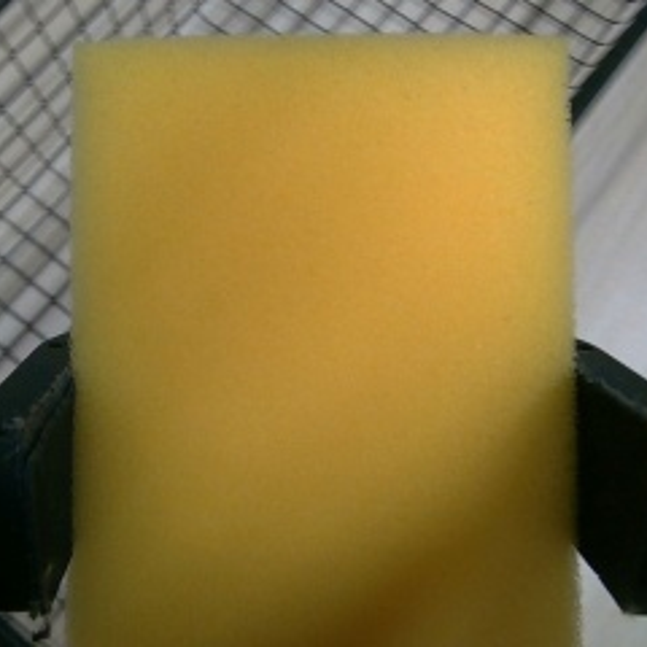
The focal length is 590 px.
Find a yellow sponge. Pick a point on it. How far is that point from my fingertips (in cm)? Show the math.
Where the fingertips would meet: pixel (312, 357), depth ~ 11.2 cm
Yellow sponge: pixel (324, 262), depth ~ 7.2 cm
Forward = object depth - fingertip depth = 7.2 - 11.2 = -4.0 cm
Right of the fingertips ~ -0.2 cm
Down from the fingertips ~ -1.4 cm
Straight-line distance = sqrt(forward**2 + right**2 + down**2) = sqrt((-4.0)**2 + (-0.2)**2 + (-1.4)**2) = 4.2 cm
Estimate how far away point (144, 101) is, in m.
0.07
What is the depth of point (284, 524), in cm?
7.3
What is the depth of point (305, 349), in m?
0.07
